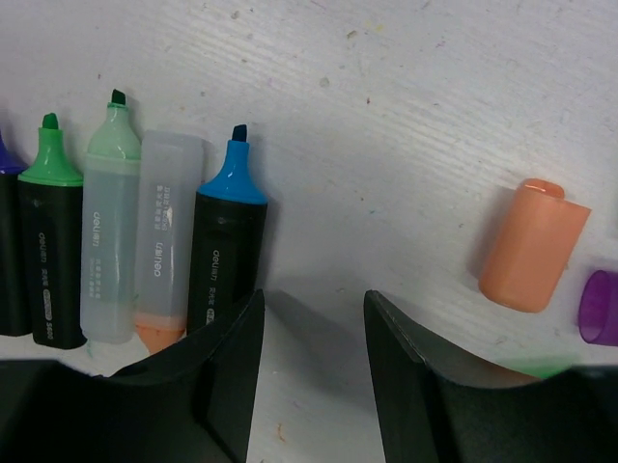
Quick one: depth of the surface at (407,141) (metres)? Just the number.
0.139
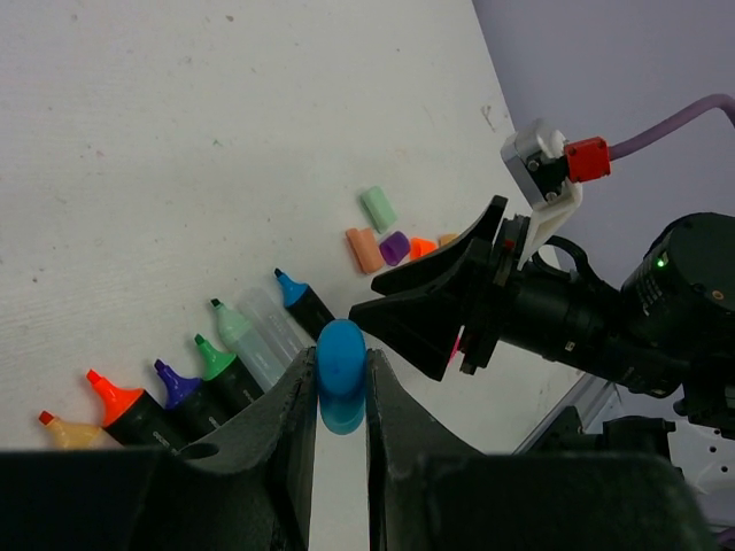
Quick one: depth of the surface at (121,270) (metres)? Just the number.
0.271
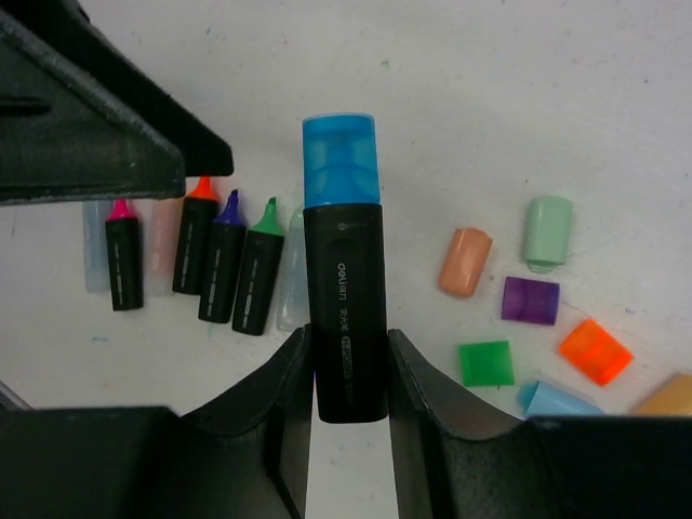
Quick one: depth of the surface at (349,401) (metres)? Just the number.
0.136
